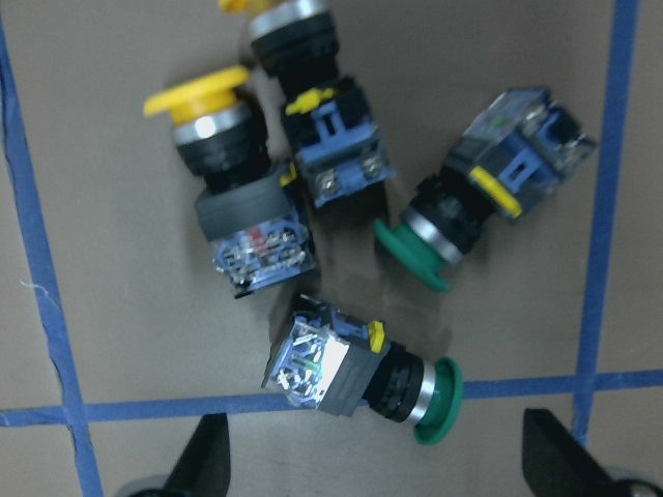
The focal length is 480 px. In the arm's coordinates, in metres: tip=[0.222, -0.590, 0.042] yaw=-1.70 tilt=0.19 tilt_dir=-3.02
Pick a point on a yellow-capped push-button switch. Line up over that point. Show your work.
Yellow-capped push-button switch: at (205, 95)
Going straight down, the gripper lands at: (359, 362)
Error right in the picture ≈ -0.054 m
Error up in the picture ≈ 0.106 m
Picture right, in the arm's axes = (cos(yaw), sin(yaw)) = (cos(-1.70), sin(-1.70)) = (-0.129, -0.992)
Picture up, in the arm's axes = (-sin(yaw), cos(yaw)) = (0.992, -0.129)
Move = error right × picture right + error up × picture up = -0.054 × (-0.129, -0.992) + 0.106 × (0.992, -0.129) = (0.112, 0.040) m
Target = tip + move = (0.222, -0.590) + (0.112, 0.040) = (0.334, -0.550) m
Distance to move = √(0.112² + 0.040²) = 0.119 m
Lined up before moving (within 0.02 m)? 0.119 ≥ 0.02, so no
